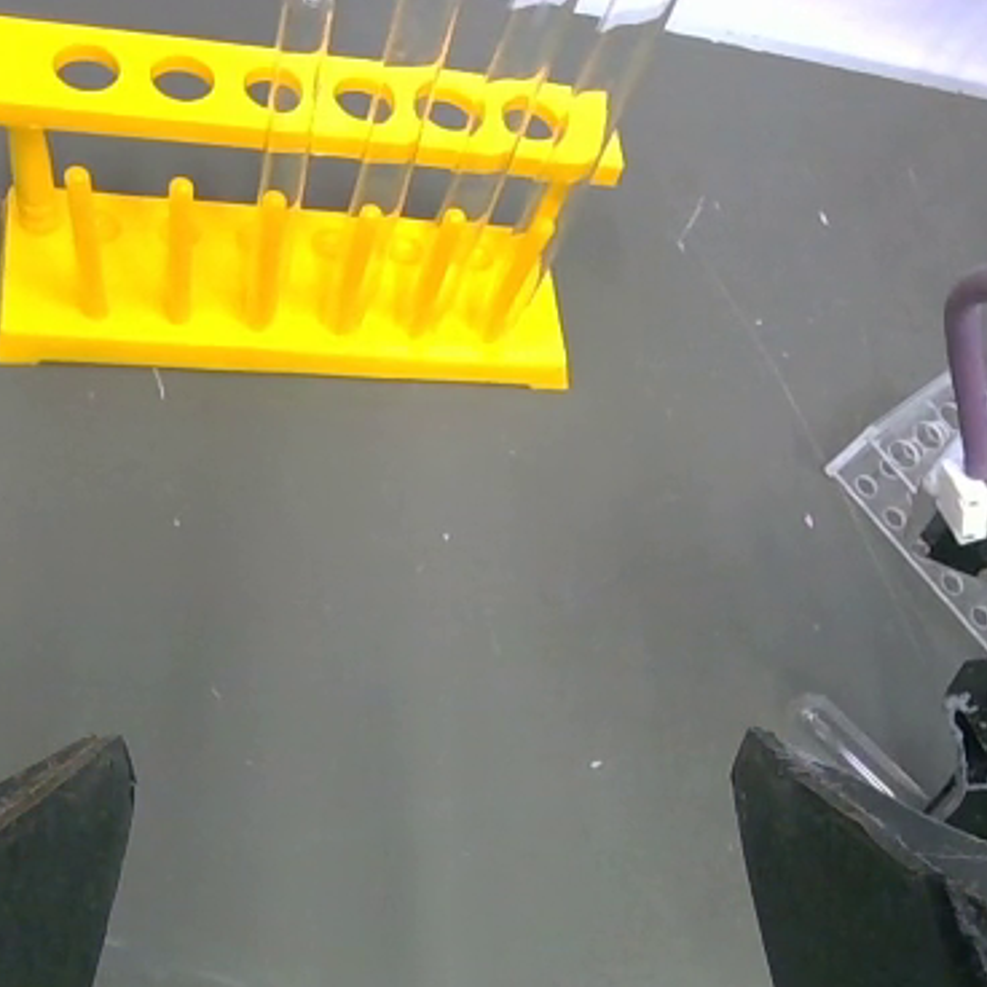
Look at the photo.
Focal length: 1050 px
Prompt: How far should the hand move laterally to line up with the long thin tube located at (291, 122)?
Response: Roughly 4.9 cm to the left.

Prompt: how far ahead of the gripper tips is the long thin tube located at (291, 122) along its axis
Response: Close to 28.7 cm.

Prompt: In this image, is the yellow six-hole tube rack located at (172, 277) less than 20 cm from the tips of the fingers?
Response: No.

